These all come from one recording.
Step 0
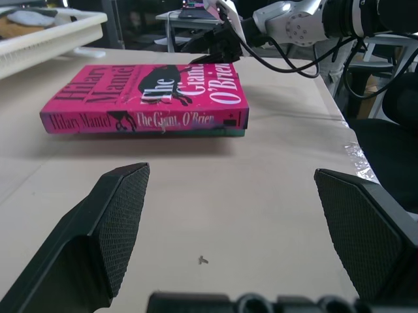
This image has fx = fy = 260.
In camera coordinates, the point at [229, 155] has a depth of thirty centimetres.
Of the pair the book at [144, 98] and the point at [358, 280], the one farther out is the book at [144, 98].
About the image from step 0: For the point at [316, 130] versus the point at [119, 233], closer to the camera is the point at [119, 233].
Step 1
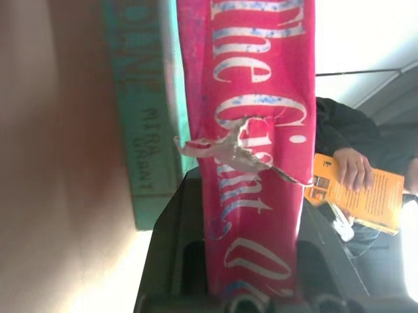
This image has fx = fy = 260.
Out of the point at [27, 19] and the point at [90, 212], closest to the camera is the point at [27, 19].
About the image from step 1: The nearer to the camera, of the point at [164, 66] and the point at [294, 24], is the point at [294, 24].
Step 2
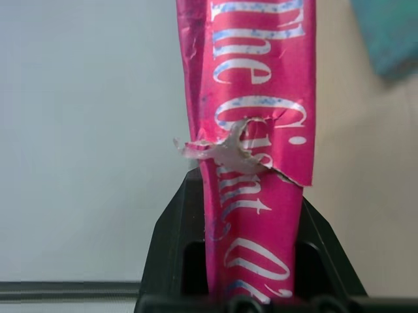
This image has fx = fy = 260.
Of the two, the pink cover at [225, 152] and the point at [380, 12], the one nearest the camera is the pink cover at [225, 152].
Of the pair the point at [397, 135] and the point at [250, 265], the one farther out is the point at [397, 135].
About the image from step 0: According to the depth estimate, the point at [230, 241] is twenty-one centimetres from the camera.
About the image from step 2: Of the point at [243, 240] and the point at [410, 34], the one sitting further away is the point at [410, 34].
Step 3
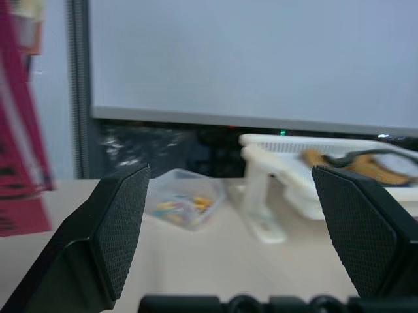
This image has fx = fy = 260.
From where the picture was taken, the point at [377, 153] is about forty-five centimetres away.
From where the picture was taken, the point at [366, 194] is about seven centimetres away.
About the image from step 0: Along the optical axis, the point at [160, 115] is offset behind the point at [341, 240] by nineteen centimetres.
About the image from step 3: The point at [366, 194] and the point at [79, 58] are sixty centimetres apart.
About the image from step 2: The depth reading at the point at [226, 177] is six centimetres.
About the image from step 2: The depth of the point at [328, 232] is six centimetres.
